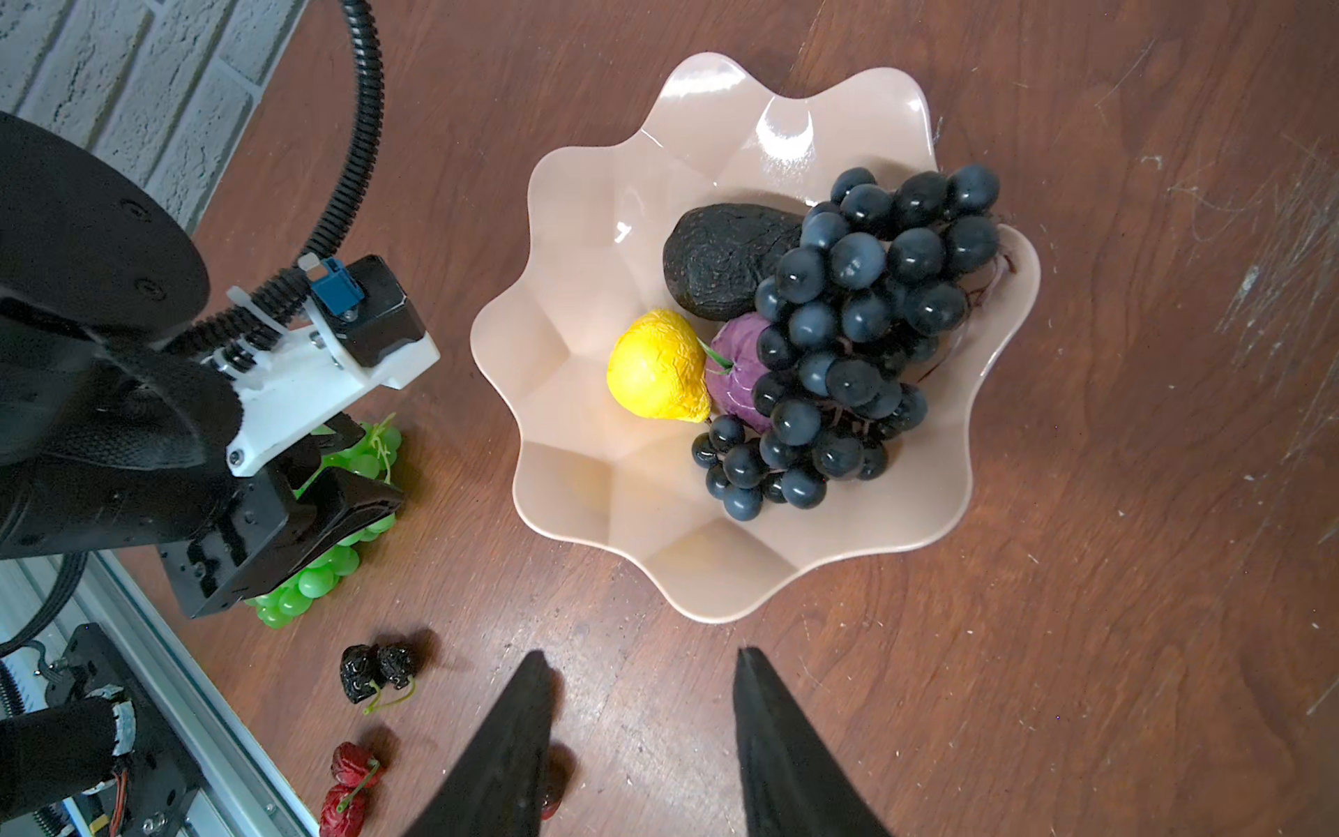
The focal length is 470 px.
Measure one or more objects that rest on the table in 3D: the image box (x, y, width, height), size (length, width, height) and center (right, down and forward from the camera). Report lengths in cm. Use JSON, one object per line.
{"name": "black berry", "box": [377, 644, 41, 45], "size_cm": [2.4, 2.1, 2.2], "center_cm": [-17.0, 14.8, 30.0]}
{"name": "black berry", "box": [340, 644, 45, 60], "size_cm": [2.9, 2.1, 2.6], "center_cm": [-19.6, 15.5, 30.4]}

